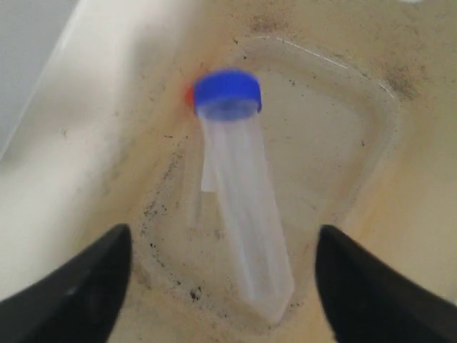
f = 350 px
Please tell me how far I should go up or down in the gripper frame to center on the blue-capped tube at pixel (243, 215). The gripper should go 2.6in down.
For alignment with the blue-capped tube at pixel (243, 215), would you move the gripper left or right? It's right for the blue-capped tube at pixel (243, 215).
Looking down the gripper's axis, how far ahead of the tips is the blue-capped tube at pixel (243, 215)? 5.4in from the fingertips.
